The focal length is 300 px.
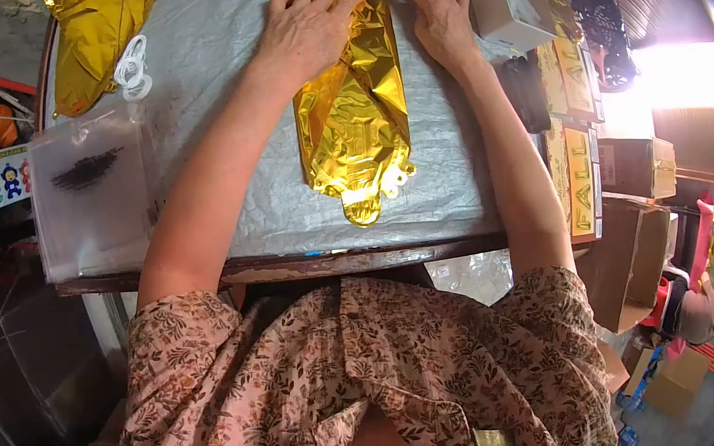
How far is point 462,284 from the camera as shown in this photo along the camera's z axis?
4.062 ft

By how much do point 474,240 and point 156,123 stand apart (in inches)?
16.41

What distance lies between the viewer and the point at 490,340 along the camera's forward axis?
0.892 ft

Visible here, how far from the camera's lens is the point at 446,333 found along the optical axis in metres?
0.271

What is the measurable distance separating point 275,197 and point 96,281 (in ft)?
0.898

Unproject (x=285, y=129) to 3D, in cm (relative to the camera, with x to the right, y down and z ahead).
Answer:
(-7.7, -10.5, 30.9)

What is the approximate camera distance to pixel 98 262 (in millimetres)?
266

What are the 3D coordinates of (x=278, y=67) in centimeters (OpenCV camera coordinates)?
(-6.9, -14.7, 24.3)

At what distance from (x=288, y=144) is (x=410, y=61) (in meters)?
0.185

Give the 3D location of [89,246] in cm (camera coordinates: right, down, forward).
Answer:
(-33.5, 2.8, 26.0)

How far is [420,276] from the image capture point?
1.688ft

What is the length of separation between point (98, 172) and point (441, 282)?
1222mm

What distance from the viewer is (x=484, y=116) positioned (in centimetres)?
30.6

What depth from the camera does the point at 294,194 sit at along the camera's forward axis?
320mm

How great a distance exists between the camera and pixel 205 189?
9.03 inches

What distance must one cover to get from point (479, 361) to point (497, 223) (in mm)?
202

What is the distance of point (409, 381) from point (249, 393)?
0.430 feet

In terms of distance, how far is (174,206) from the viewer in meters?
0.229
